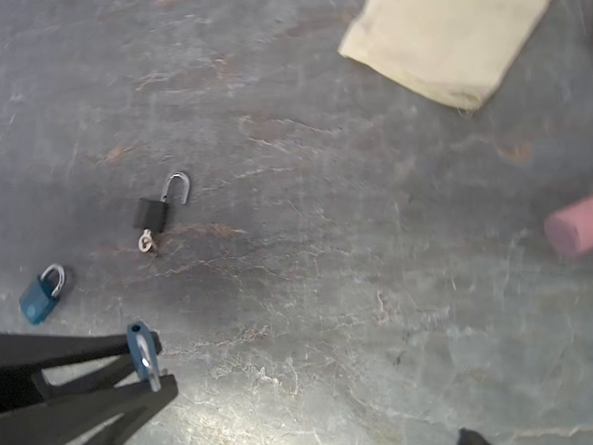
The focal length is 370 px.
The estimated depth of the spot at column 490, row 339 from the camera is 0.249 m.
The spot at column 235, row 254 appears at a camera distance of 0.326 m.
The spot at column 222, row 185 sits 0.346 m from the camera.
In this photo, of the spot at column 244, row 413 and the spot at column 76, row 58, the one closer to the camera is the spot at column 244, row 413.
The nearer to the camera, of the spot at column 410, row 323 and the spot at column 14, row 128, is the spot at column 410, row 323.
